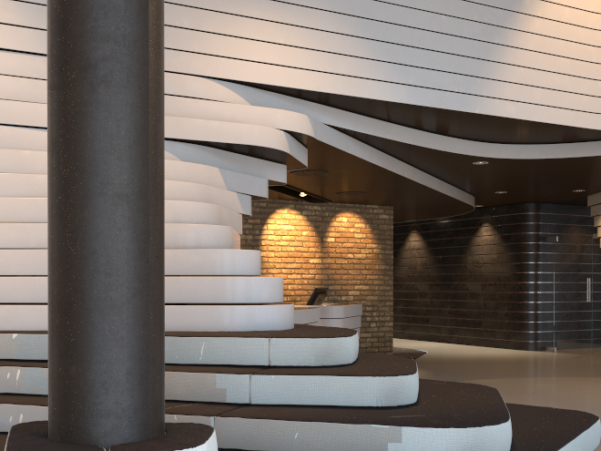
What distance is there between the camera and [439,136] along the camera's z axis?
910 cm

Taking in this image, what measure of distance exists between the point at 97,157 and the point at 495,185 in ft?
34.5

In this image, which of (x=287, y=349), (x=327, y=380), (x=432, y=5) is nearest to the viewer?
(x=327, y=380)

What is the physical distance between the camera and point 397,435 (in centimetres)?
368

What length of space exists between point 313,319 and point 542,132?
3387 millimetres

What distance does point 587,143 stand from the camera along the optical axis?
9589 mm

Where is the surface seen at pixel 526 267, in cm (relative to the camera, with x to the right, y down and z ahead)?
(412, 77, 1472)

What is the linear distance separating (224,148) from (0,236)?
214cm

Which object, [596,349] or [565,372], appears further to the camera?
[596,349]

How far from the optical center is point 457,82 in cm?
793

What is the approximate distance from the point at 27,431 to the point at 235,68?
15.0 feet

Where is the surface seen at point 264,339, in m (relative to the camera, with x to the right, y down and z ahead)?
(-0.20, 0.64, 4.49)

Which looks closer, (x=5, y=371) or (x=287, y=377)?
(x=287, y=377)

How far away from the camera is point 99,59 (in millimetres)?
2495

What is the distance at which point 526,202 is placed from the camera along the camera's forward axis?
587 inches

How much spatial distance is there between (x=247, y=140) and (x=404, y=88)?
180cm

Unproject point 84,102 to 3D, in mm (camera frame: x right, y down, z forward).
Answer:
(-663, -375, 2486)

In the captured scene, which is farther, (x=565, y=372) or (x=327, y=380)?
(x=565, y=372)

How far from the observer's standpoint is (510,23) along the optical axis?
8332 millimetres

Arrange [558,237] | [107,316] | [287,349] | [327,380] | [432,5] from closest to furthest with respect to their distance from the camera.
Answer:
[107,316]
[327,380]
[287,349]
[432,5]
[558,237]

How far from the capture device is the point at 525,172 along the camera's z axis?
11.0m

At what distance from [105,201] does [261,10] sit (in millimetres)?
4745

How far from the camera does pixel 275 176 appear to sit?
750cm
